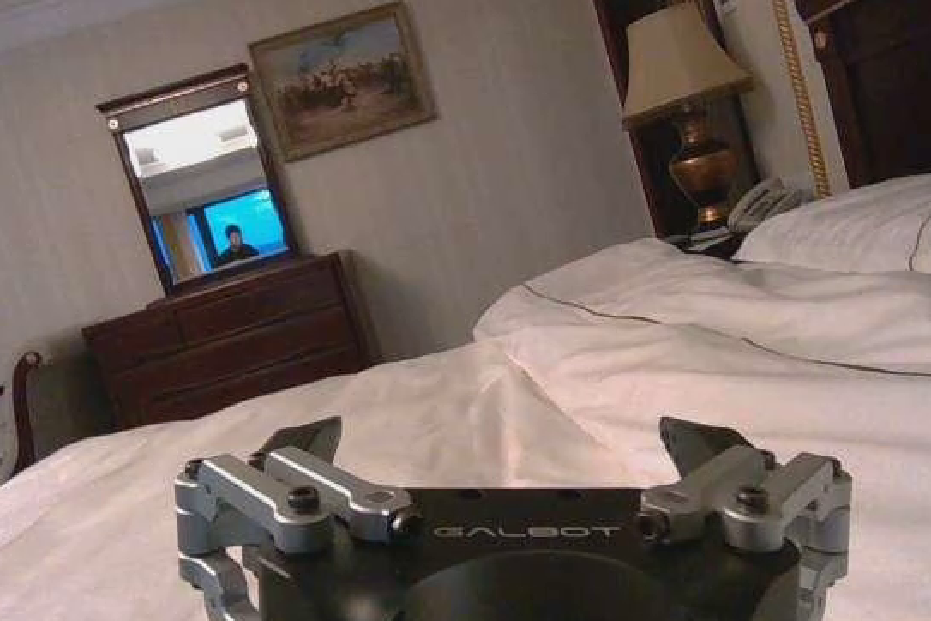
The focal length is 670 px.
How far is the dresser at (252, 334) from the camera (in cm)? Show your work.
Physical size ~ 113.3 cm
Edge pixels: (103, 378), (355, 305)
Size in the image = sqrt((355 - 103)**2 + (378 - 305)**2) = 262 px
Distance from the camera = focal length * physical size / size in the image = 670 * 113.3 / 262 = 289.7 cm
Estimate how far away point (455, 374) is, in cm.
123.0
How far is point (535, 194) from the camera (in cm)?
349.6
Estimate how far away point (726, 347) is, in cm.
58.9
